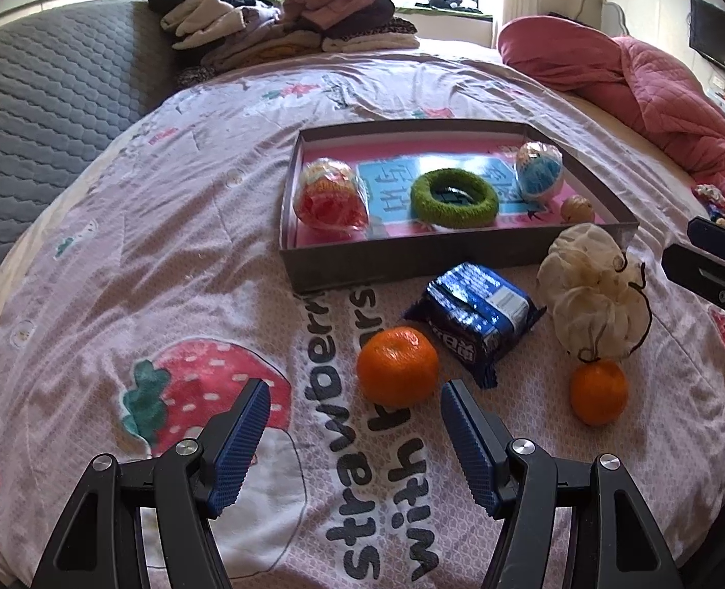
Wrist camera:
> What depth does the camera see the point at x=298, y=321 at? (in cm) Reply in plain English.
The point at x=298, y=321 is at a depth of 18.9 centimetres.
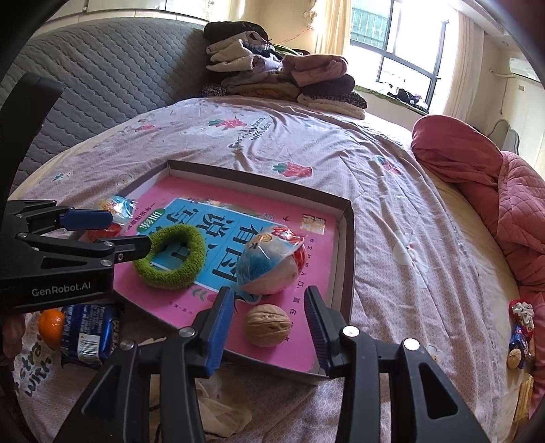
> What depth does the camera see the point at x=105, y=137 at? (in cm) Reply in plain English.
The point at x=105, y=137 is at a depth of 46.4 centimetres.
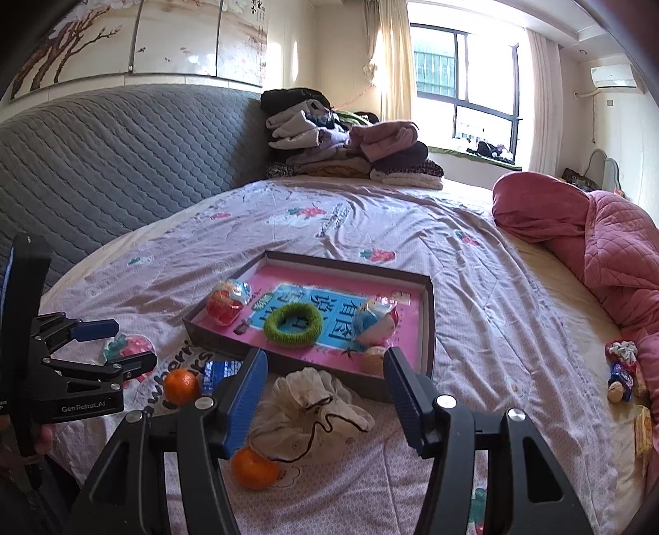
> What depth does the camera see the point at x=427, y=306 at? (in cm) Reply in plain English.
The point at x=427, y=306 is at a depth of 34.8 centimetres.
